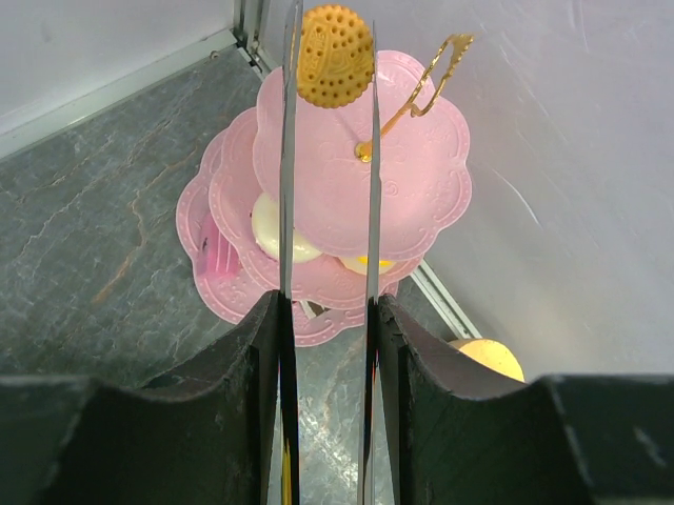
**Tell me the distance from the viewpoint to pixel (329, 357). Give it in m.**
0.458 m.

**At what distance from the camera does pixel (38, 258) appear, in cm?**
It's about 40.0 cm away.

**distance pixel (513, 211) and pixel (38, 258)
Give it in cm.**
The distance is about 45.9 cm.

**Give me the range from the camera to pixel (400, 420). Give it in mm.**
Looks like 95 mm.

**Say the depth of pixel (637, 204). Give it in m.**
The camera is 0.288 m from pixel (637, 204).

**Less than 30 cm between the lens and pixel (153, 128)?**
no

